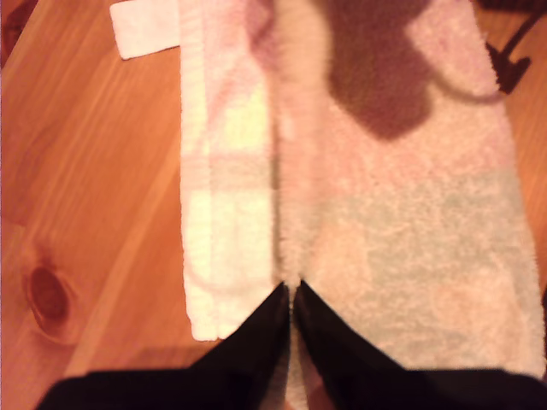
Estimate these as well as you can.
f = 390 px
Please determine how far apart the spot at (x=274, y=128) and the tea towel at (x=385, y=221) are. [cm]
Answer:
6.1
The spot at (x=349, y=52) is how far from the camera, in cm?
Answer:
16.1
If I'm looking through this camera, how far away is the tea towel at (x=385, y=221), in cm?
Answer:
15.4
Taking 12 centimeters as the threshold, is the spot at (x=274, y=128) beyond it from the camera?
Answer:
Yes.
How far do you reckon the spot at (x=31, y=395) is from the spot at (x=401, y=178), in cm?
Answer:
18.8
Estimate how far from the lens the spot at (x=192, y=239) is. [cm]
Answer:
17.3
